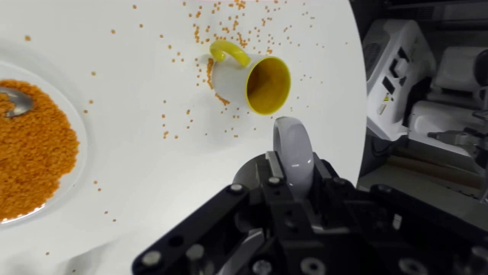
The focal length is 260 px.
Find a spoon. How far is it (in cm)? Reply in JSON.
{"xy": [18, 102], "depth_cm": 27.8}
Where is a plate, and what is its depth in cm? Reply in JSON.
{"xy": [79, 124], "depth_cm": 31.6}
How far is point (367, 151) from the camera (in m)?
2.220
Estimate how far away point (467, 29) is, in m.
1.757
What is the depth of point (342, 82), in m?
0.602
